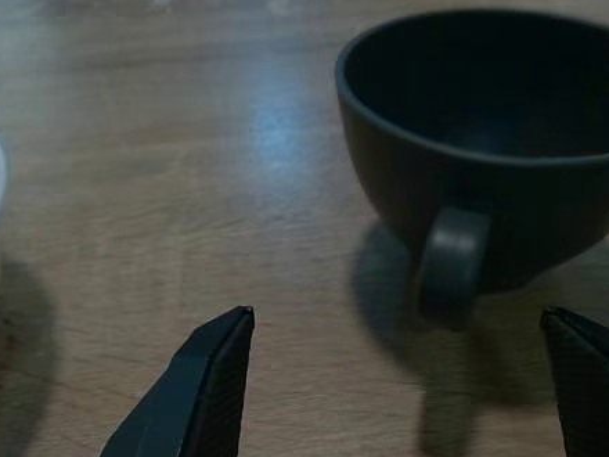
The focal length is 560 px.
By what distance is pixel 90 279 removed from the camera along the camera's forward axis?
0.19 m

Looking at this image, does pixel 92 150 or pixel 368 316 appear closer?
pixel 368 316

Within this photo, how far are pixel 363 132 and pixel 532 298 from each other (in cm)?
7.6

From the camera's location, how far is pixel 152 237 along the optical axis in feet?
0.66

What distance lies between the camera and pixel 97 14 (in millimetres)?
381

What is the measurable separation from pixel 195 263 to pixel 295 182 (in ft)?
0.17

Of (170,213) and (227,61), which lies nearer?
(170,213)

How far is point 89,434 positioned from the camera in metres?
0.14

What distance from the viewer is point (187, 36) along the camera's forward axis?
345 millimetres

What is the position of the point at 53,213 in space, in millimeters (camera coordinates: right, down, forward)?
(-92, -5, 215)

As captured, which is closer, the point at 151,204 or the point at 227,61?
the point at 151,204

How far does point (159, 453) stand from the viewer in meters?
0.07

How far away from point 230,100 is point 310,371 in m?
0.16

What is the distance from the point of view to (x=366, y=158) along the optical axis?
0.473 ft

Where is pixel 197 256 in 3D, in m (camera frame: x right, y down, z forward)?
(-0.036, 0.010, 0.191)

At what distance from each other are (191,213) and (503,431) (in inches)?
5.09

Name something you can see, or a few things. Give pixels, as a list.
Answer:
- dark cup (519,143)

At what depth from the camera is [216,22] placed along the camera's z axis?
35.9 cm
